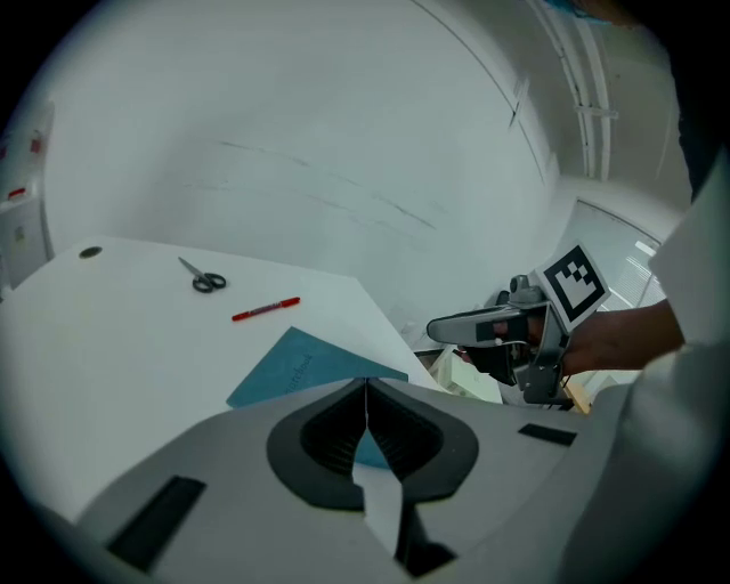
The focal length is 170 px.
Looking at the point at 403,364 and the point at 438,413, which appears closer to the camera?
the point at 438,413

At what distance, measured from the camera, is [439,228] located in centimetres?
87.8

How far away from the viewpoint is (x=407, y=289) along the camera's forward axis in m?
1.021

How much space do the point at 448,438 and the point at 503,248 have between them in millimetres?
1739

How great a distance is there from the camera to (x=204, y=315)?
21.4cm

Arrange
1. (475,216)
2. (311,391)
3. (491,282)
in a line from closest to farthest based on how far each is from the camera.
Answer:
(311,391)
(475,216)
(491,282)

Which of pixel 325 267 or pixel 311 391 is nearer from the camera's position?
pixel 311 391

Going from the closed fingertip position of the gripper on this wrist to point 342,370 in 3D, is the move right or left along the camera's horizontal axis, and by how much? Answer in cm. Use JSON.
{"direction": "left", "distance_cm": 4.1}

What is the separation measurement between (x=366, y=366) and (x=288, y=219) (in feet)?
1.919

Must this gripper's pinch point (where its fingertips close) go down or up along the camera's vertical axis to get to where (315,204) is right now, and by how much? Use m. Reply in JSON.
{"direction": "up", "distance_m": 0.391}

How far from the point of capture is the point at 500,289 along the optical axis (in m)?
1.574

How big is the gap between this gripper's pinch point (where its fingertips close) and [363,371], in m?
0.169

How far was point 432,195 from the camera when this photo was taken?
758 millimetres

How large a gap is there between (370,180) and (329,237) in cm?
28.9

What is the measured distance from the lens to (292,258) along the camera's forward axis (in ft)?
2.199

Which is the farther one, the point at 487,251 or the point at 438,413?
the point at 487,251

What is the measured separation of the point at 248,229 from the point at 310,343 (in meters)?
0.544

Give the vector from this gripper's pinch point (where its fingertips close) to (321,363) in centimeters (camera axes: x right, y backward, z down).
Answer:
(-7.2, -13.2, 5.1)

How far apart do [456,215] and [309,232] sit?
0.810 m

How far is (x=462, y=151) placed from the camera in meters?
0.671

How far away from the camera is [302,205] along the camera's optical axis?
0.583 metres

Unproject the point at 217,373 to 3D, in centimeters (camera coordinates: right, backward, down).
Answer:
(-17.6, -15.8, 9.6)

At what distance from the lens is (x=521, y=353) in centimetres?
14.5

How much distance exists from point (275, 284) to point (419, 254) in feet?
2.530

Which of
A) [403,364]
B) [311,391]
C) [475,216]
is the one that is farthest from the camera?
[475,216]

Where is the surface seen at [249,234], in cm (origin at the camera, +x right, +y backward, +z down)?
(-42.8, -55.4, -22.1)

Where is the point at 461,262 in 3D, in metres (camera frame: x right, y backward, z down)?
(0.674, -1.099, -0.214)
